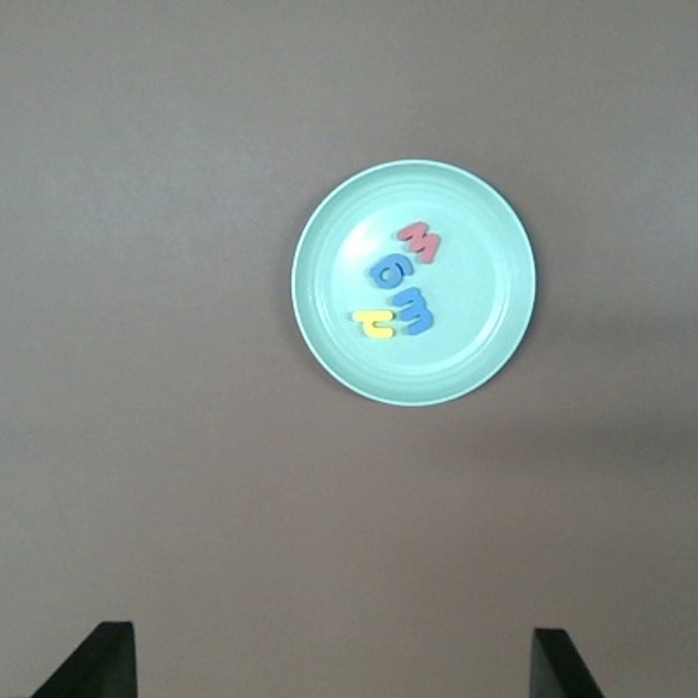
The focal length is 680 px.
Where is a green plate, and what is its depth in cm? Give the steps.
Position in the image: (335, 243)
Opposite edges: (413, 160), (413, 405)
Size in the image = 405 - 160 = 245 px
Real size: about 20.0 cm
Distance from the camera = focal length * real size / size in the image = 680 * 20.0 / 245 = 55.5 cm
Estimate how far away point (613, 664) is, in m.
0.643
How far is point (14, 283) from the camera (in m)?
0.592
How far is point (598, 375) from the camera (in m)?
0.585
